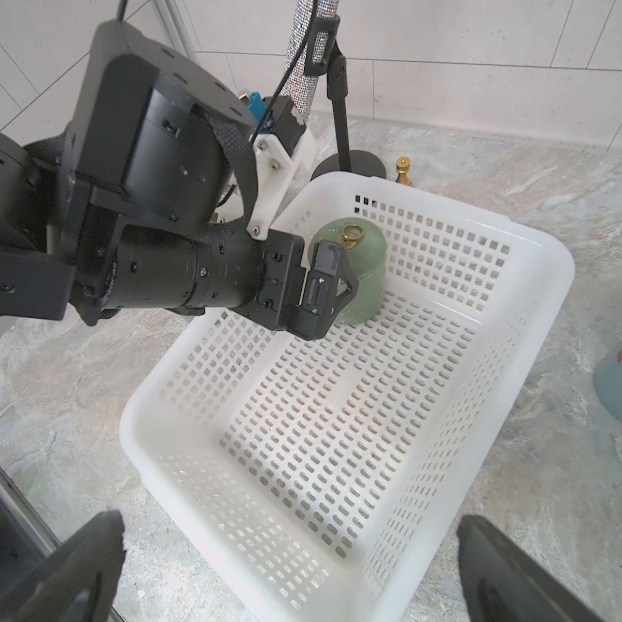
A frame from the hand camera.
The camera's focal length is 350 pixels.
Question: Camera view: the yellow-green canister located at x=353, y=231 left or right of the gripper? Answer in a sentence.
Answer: Aligning the TCP with the yellow-green canister located at x=353, y=231 requires a shift to the right.

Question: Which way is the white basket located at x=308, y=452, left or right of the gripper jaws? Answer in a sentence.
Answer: To grasp the white basket located at x=308, y=452, the jaws have to slide right.

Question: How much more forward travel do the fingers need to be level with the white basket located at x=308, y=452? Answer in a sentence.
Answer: Along where the gripper points, the separation between its tips and the white basket located at x=308, y=452 is 21.0 centimetres.

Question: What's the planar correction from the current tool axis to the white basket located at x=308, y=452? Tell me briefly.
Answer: The gripper should go 1.8 centimetres right and 18.6 centimetres down.

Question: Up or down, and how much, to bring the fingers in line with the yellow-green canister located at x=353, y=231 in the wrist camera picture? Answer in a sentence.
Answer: In the wrist view, the vertical jog that puts the tool tip in line with the yellow-green canister located at x=353, y=231 is 0.9 centimetres up.

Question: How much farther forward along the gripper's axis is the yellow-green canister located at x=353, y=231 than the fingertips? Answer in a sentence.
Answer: The fingertips would draw level with the yellow-green canister located at x=353, y=231 after a forward move of 29.7 centimetres.

